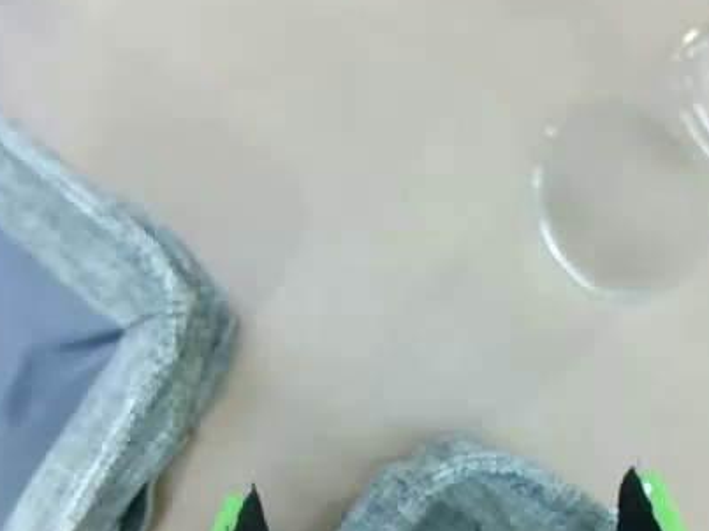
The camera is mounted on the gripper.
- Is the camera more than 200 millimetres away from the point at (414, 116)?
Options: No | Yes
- Yes
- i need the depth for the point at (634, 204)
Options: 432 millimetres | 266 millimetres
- 266 millimetres
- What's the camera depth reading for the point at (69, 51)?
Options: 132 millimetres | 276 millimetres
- 276 millimetres
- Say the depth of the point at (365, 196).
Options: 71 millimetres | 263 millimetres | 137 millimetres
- 263 millimetres
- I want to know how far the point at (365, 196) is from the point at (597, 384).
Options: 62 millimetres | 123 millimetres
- 123 millimetres
